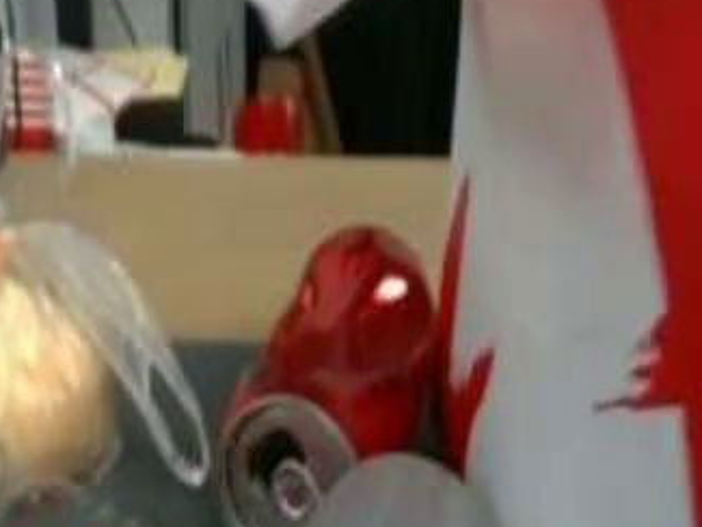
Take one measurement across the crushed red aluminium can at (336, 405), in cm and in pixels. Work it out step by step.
Real span ≈ 6.2 cm
Edge pixels: (257, 361), (411, 447)
Span in pixels = √((411 − 257)² + (447 − 361)²) = 176 px
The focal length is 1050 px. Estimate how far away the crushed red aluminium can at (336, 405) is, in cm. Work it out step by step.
Distance from the camera = focal length × real span / span in pixels = 1050 × 6.2 / 176 = 37.0 cm
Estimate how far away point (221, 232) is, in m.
0.623
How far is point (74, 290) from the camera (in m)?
0.409
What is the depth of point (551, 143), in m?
0.230
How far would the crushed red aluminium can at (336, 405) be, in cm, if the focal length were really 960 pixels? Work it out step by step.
Distance from the camera = focal length × real span / span in pixels = 960 × 6.2 / 176 = 33.8 cm
